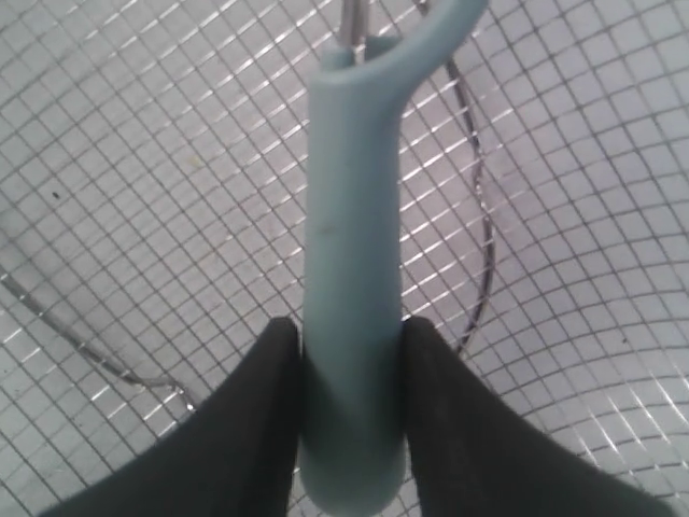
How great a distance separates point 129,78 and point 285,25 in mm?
40

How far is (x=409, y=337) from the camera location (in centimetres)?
10.6

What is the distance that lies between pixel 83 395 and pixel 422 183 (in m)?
0.109

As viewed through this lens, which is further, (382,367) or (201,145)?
(201,145)

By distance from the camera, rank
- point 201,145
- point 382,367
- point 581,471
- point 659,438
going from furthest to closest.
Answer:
point 659,438 → point 201,145 → point 382,367 → point 581,471

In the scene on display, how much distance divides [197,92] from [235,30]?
1.7 cm

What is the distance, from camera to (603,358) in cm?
15.4

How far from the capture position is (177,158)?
0.442 ft

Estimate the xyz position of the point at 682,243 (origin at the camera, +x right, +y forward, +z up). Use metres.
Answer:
(0.093, 0.147, -0.002)

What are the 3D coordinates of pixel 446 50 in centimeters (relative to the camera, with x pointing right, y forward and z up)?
(1.9, 9.6, 3.3)

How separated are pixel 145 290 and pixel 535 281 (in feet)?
0.345

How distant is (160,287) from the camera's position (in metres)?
0.142

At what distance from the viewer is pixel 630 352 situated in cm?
15.5

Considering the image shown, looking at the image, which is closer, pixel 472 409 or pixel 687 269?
pixel 472 409

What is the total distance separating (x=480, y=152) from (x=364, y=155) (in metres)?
0.050

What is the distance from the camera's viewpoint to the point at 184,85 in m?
0.131

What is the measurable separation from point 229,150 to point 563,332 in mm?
105

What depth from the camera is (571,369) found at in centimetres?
15.5

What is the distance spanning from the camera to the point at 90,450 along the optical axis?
15.0 centimetres

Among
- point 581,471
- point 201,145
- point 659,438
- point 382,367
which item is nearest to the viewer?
point 581,471

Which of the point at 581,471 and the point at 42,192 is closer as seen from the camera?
the point at 581,471

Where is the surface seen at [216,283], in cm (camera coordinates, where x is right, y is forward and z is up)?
(-3.4, 14.3, -1.3)

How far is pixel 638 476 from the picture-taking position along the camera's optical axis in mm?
164
